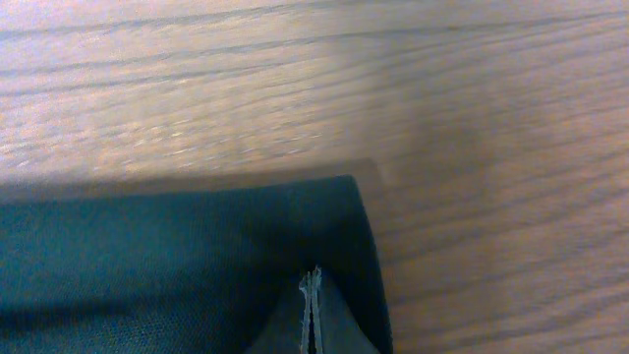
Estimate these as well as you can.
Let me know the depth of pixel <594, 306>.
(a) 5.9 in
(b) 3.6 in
b

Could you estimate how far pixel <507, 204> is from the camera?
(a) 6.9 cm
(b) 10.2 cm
b

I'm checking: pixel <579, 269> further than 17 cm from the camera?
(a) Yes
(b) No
b

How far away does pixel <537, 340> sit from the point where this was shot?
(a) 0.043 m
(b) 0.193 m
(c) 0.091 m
c

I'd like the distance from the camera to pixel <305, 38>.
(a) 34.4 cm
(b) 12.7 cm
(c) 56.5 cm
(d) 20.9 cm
b

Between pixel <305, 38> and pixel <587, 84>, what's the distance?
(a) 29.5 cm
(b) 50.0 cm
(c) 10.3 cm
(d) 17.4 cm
c

